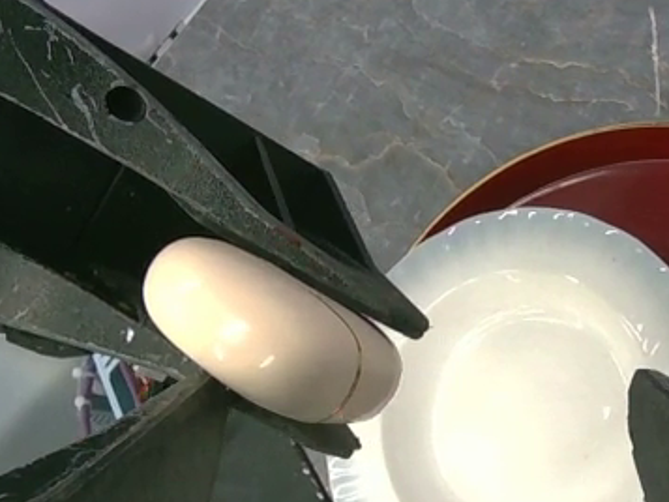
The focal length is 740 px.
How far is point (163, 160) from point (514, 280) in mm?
244

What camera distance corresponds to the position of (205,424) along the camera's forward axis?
0.460ft

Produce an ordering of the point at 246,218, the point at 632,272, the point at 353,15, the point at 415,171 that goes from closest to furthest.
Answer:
the point at 246,218 → the point at 632,272 → the point at 415,171 → the point at 353,15

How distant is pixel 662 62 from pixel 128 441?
0.374 meters

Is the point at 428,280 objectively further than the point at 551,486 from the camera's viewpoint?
Yes

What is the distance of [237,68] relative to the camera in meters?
0.617

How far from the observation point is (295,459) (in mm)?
461

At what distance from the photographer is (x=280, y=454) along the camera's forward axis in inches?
18.46

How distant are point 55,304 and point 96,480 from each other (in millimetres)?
82

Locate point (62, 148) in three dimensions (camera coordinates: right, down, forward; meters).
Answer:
(-0.065, -0.025, 0.190)

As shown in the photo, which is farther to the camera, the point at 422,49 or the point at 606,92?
the point at 422,49

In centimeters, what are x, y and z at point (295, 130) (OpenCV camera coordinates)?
(-2.7, -8.8, 55.3)

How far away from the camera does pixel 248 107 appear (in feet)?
1.945

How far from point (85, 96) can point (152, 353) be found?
2.27 inches

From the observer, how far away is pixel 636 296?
323mm

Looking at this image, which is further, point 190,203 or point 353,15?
point 353,15

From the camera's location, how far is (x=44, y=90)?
16.8cm

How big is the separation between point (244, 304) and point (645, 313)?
23.9cm

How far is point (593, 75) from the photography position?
16.28 inches

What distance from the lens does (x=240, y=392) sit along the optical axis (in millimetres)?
145

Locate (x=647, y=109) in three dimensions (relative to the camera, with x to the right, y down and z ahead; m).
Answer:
(0.171, -0.078, 0.386)

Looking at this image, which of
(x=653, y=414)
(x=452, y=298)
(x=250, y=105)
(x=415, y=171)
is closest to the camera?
(x=653, y=414)
